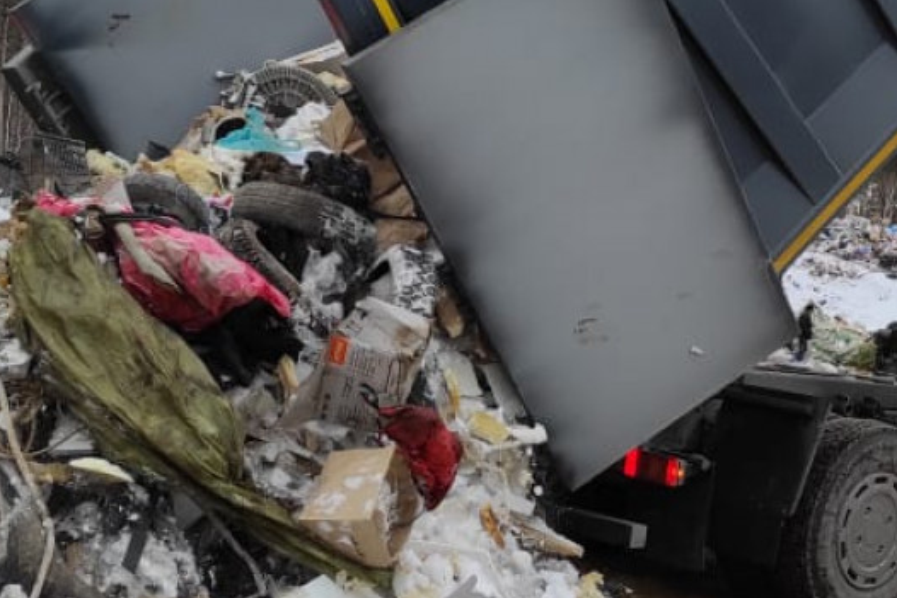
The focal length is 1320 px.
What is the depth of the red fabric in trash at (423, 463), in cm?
389.6
